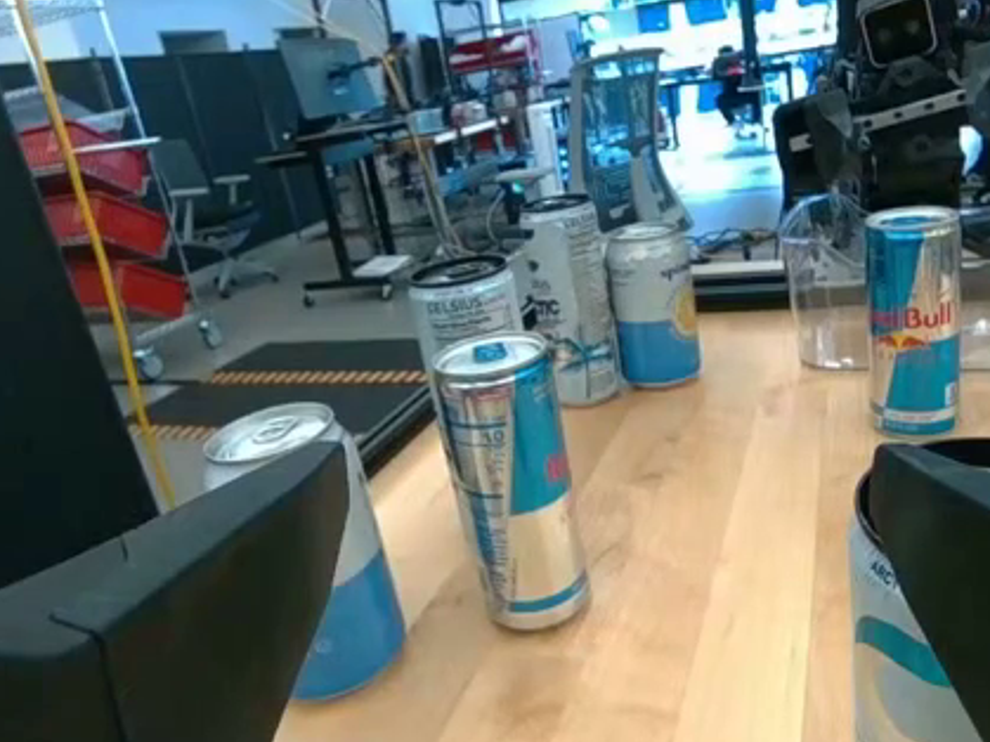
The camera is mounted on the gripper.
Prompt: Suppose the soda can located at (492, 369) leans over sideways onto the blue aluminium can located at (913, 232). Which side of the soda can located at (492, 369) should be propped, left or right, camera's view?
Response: right

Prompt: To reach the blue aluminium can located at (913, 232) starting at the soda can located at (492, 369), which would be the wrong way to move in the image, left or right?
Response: left

